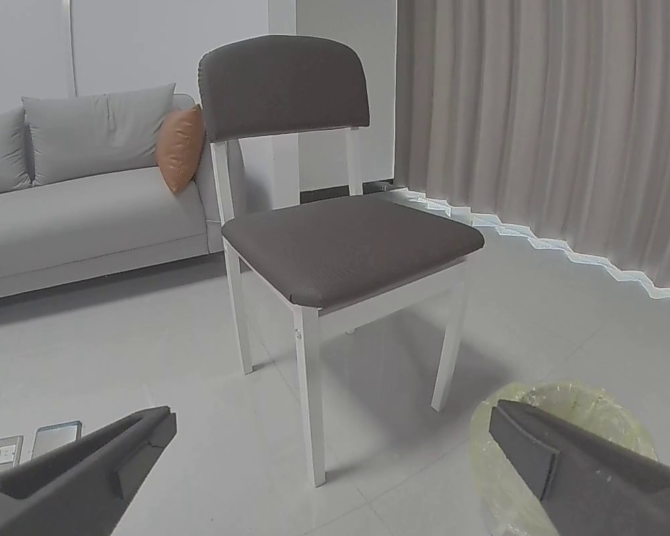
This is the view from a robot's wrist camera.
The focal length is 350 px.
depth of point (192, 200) 1156 mm
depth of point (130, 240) 1107 mm
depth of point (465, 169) 1990 mm
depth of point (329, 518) 560 mm
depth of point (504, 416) 84 mm
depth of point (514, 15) 1441 mm
